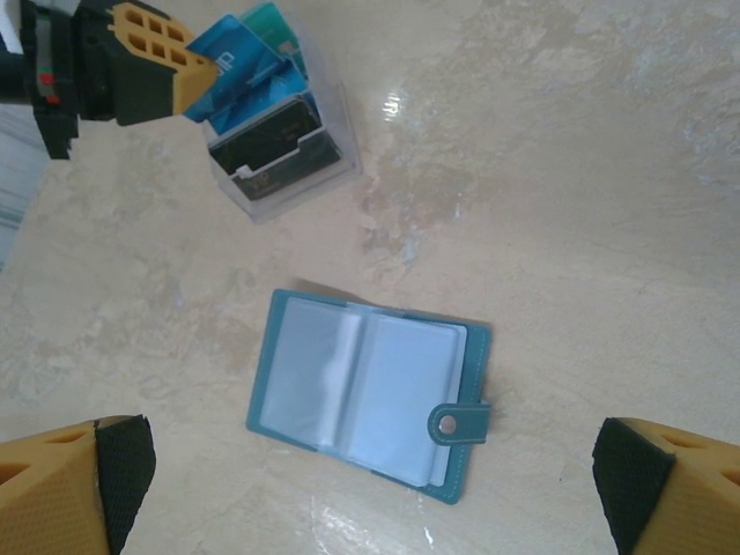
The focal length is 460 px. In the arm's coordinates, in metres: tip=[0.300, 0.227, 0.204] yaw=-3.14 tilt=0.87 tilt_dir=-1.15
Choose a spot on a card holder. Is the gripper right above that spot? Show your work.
Card holder: pixel (370, 394)
Spot straight below the gripper: (519, 426)
Error right in the image ≈ -0.090 m
Error up in the image ≈ 0.018 m
Image right, in the arm's axes = (cos(yaw), sin(yaw)) = (cos(-3.14), sin(-3.14)) = (-1.000, -0.002)
Image up, in the arm's axes = (-sin(yaw), cos(yaw)) = (0.002, -1.000)
Move = error right · image right + error up · image up = -0.090 · (-1.000, -0.002) + 0.018 · (0.002, -1.000) = (0.090, -0.018) m
Target = tip + move = (0.300, 0.227) + (0.090, -0.018) = (0.390, 0.209) m
Distance to move = √(0.090² + (-0.018)²) = 0.092 m
Lined up (within 0.02 m)? 0.092 ≥ 0.02, so no
